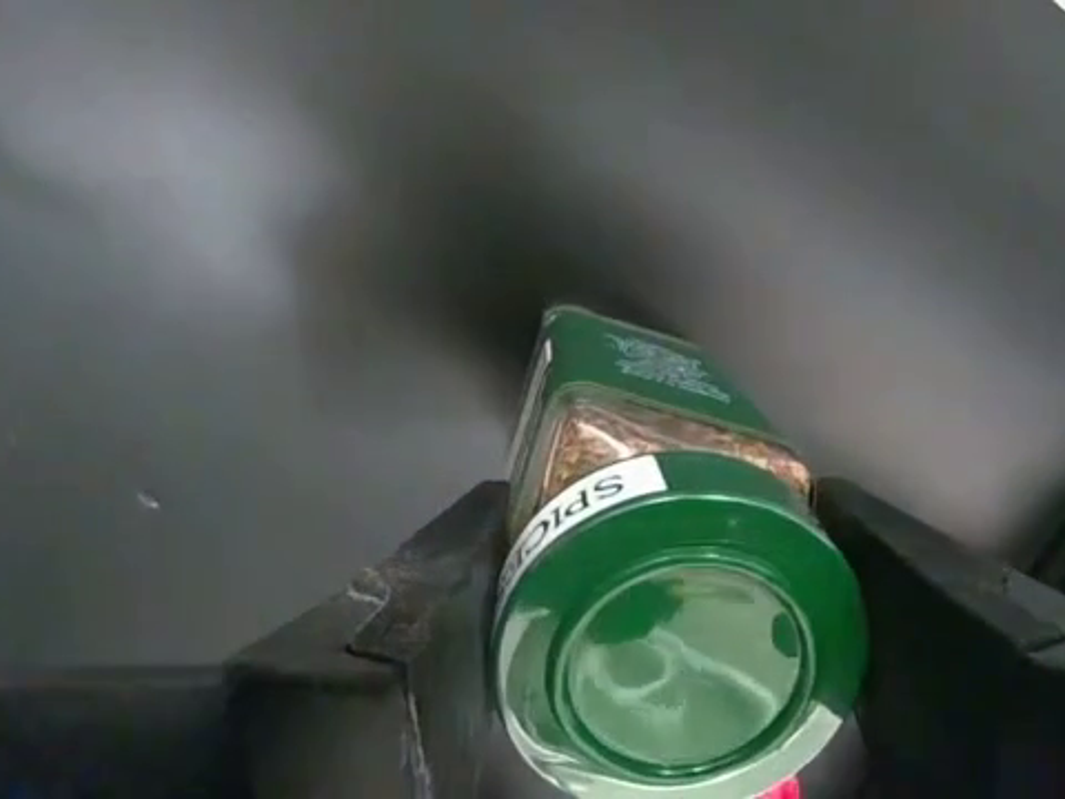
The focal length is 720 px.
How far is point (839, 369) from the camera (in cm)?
19.0
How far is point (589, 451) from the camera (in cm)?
9.7
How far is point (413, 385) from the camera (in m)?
0.177
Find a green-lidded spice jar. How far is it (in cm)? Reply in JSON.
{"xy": [680, 635], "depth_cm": 8.2}
